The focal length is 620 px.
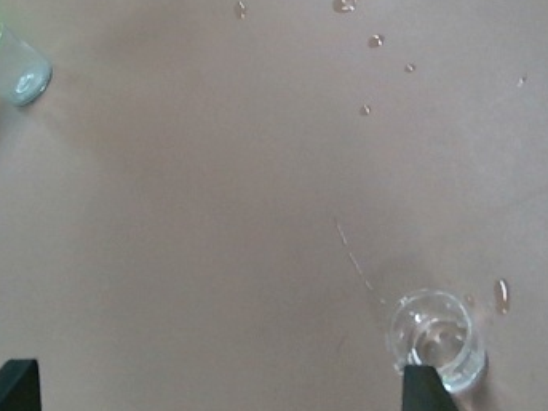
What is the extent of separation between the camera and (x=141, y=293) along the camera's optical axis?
0.53m

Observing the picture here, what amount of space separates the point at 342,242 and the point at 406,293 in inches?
2.50

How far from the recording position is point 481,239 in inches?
16.40

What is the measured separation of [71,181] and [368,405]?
0.39 m

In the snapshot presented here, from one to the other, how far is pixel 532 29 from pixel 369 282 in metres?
0.23

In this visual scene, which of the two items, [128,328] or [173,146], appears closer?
[128,328]

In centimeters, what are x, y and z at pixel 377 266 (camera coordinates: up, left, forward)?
(-4.2, -7.3, 44.3)

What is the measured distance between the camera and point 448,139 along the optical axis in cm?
45.9

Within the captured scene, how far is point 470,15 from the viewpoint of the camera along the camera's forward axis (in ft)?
1.63

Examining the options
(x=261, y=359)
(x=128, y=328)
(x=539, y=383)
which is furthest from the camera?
(x=128, y=328)

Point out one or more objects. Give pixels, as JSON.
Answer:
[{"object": "small clear glass", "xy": [440, 341]}]

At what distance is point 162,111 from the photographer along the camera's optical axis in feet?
2.04

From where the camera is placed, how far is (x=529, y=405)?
364mm

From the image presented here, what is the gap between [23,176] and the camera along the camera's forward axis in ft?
2.23

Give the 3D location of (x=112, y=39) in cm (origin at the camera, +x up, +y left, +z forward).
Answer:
(19.8, 19.2, 71.8)

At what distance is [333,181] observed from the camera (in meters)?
0.49

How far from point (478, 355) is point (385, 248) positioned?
0.10 m

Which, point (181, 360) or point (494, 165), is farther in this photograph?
point (181, 360)
